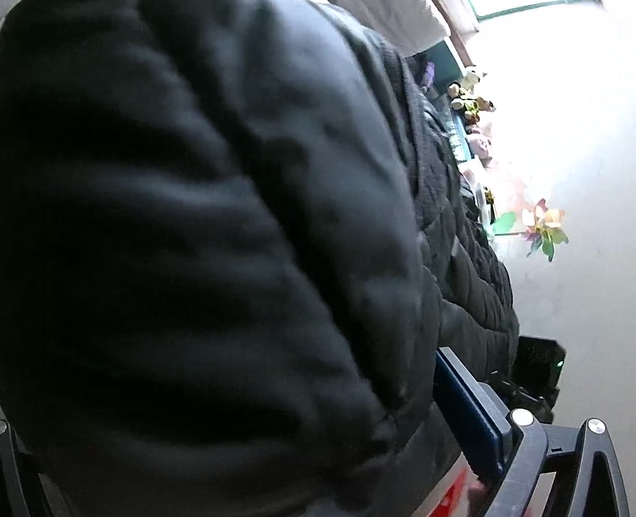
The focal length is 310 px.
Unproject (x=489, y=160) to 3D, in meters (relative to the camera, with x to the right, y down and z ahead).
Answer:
(1.246, -0.693, 1.921)

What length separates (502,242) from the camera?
1750mm

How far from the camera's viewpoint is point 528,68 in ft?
5.810

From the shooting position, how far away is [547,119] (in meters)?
1.627

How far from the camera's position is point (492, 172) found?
1.897m

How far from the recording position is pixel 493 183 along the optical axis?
6.148 feet

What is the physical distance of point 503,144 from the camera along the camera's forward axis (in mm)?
1865

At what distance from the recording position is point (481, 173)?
1.826 m

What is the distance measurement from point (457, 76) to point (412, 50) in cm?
65.8

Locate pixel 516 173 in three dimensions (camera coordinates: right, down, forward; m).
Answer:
(1.369, -0.575, 1.762)

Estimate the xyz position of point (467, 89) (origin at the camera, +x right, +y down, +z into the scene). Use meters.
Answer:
(1.245, -1.374, 2.070)

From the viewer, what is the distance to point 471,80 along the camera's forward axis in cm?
204.0

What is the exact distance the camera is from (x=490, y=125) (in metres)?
1.970
